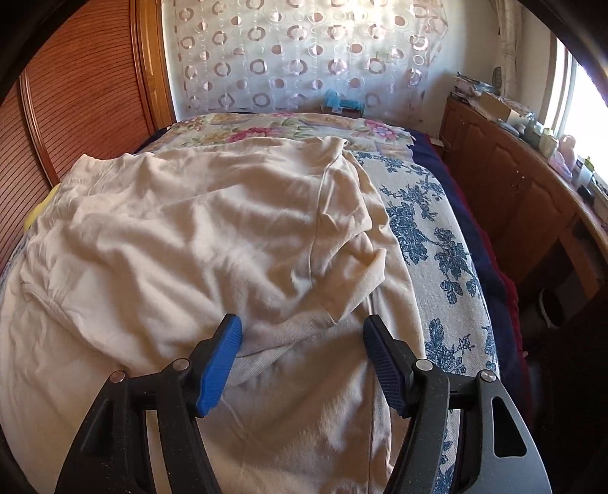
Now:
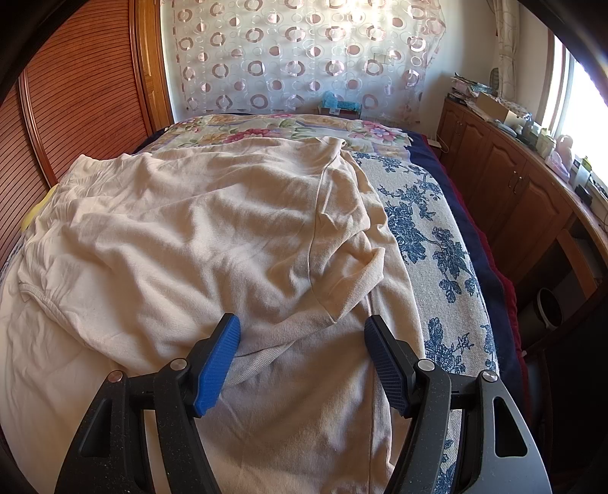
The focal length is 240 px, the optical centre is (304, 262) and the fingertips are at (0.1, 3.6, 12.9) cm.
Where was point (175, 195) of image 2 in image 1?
[177, 194]
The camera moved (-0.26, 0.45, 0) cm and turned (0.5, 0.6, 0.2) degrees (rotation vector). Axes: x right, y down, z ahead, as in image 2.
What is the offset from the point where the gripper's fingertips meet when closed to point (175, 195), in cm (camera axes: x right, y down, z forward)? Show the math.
In image 1: (177, 194)
Lens distortion: too large to triangulate
Depth by eye ≈ 22.4 cm
Right of the camera ≈ -13.8 cm
Down from the camera ≈ -7.2 cm
From the fingertips = (right, down, depth) - fingertips = (-13.8, -7.2, 22.4) - (0.1, 3.6, 12.9) = (-13.9, -10.8, 9.5) cm
Is that point where the fingertips would close? no
